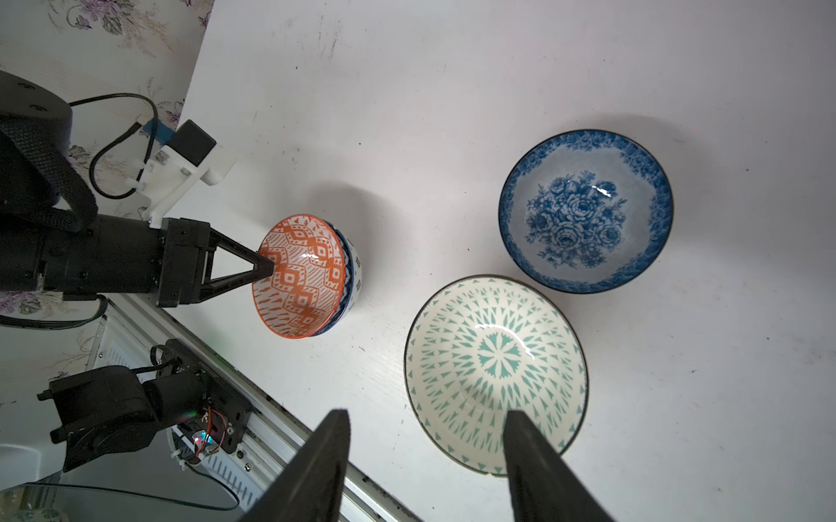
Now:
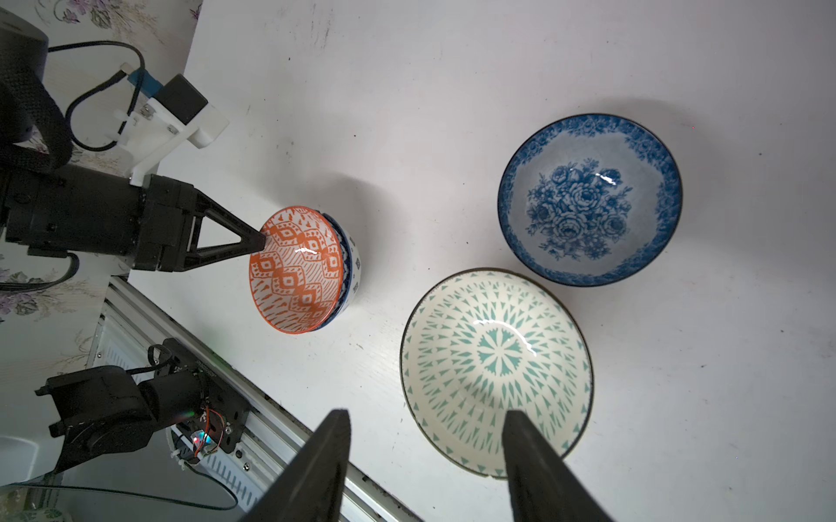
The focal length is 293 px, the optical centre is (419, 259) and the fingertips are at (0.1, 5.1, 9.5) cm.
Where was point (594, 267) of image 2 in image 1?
[590, 275]
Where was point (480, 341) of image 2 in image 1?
[480, 345]
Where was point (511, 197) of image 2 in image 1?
[511, 206]
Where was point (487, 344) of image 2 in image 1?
[488, 348]
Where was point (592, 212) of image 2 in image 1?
[588, 222]
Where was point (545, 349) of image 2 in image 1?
[543, 353]
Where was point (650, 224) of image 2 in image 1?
[643, 234]
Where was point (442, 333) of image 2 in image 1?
[444, 337]
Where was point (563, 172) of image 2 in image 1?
[561, 183]
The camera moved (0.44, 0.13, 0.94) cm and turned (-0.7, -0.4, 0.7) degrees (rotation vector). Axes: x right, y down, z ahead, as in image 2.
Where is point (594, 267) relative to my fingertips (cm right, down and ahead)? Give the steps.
Same point in image 1: (590, 275)
Lens distortion: small
Corrected for the turn = (590, 275) rotated by (0.7, 0.4, -0.7) degrees = (593, 269)
Disparity in y = 269 - 267 = 2 px, too small to triangulate
Depth ~ 22.5 cm
Right of the camera = (x - centre x) * depth / focal length = (594 - 419) * 22.5 / 293 = 13.4 cm
Down from the camera = (y - centre y) * depth / focal length = (267 - 259) * 22.5 / 293 = 0.6 cm
Offset = (right, down, depth) - fingertips = (13.4, 0.6, 22.5) - (0.1, 5.1, 9.5) = (13.3, -4.5, 13.0) cm
If I closed now, would that point be between the fingertips? no
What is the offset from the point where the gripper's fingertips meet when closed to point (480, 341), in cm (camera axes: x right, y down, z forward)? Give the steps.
Same point in image 1: (480, 345)
Lens distortion: small
Corrected for the turn = (480, 345) rotated by (0.7, 0.4, -0.7) degrees = (483, 340)
Disparity in x = 483 - 480 = 3 px, too small to triangulate
Depth ~ 22.9 cm
Right of the camera ~ 4.7 cm
Down from the camera ~ 6.0 cm
Offset = (right, down, depth) - fingertips = (4.7, 6.0, 22.9) - (0.1, 5.1, 9.5) = (4.6, 0.9, 13.4) cm
If I closed now, would that point be between the fingertips? no
